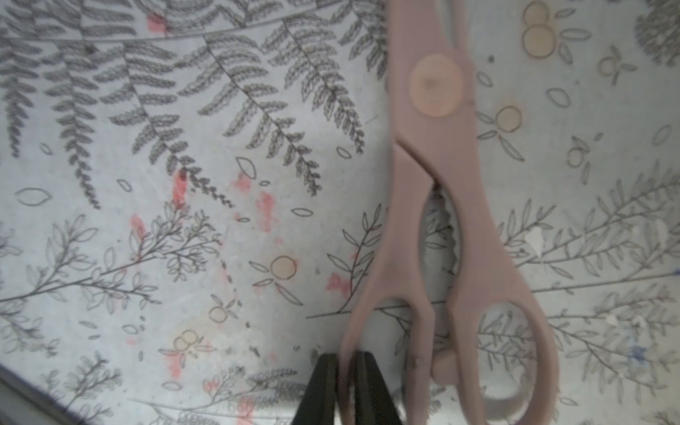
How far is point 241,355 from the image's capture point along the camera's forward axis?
0.314 ft

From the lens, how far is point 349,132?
0.087m

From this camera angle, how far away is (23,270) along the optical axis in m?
0.092

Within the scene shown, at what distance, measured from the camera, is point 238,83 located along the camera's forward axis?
0.280 ft

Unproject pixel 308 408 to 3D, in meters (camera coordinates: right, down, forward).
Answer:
(-0.008, 0.046, 0.068)

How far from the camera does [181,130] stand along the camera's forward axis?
0.285ft

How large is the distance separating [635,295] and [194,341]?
6.16 inches

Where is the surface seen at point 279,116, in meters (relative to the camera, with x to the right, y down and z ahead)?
(-0.019, -0.028, 0.087)

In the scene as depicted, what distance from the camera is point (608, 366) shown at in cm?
9.7

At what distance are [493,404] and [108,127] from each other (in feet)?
0.521

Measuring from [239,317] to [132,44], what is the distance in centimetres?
8.7

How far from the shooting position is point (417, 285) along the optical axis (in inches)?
3.43

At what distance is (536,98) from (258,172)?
3.66 inches

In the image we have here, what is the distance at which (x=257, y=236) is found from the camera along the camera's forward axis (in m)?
0.091

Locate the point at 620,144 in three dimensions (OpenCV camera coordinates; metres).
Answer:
(0.094, -0.021, 0.088)

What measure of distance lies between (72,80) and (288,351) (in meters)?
0.106

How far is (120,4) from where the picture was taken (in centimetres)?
8.3

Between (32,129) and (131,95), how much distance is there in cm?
3.3
